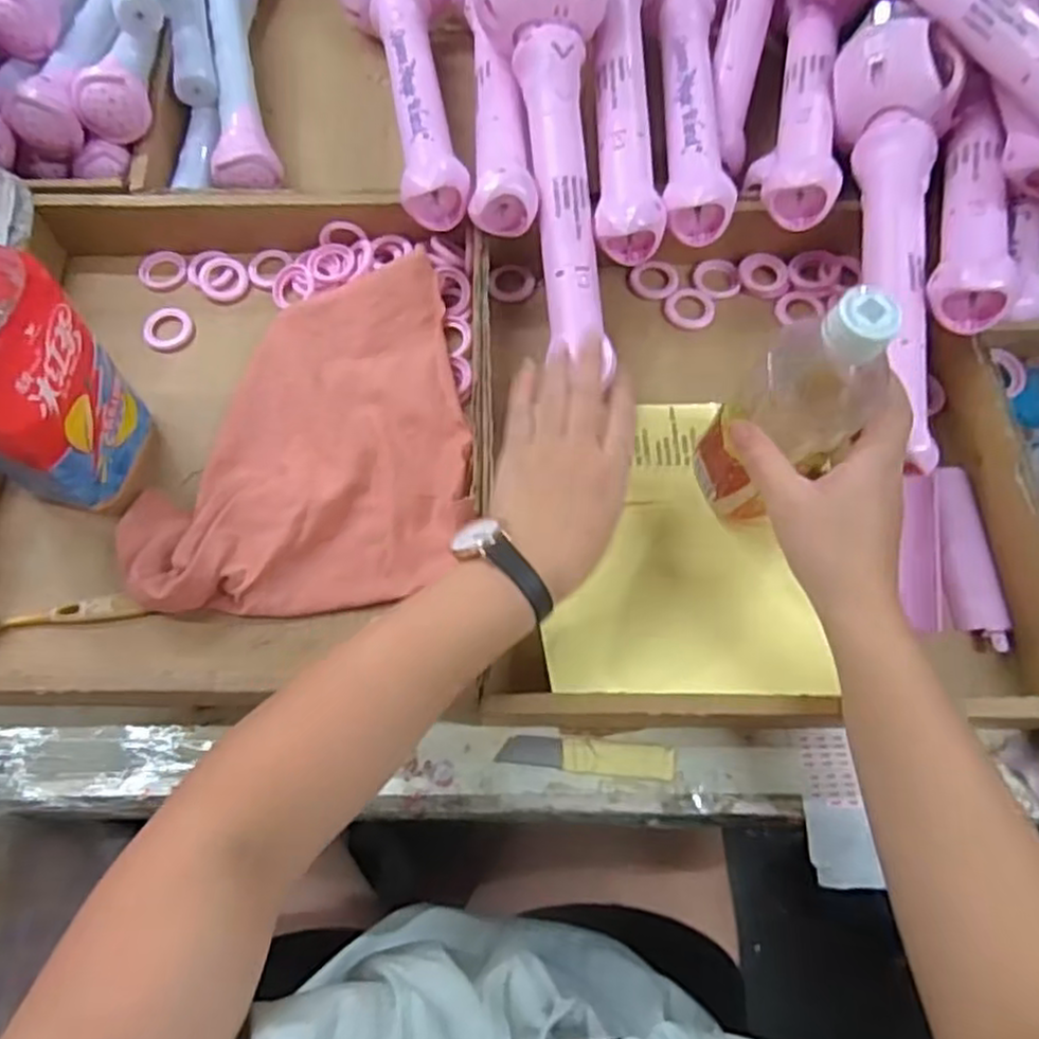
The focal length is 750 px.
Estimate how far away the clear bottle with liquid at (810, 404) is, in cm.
43.4
